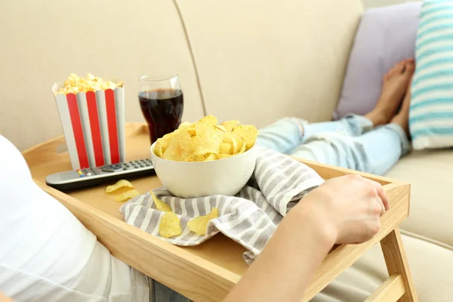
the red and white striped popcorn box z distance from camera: 117.3 cm
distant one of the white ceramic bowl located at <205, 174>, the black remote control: the black remote control
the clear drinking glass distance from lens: 119.1 cm
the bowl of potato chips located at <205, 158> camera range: 95.8 cm
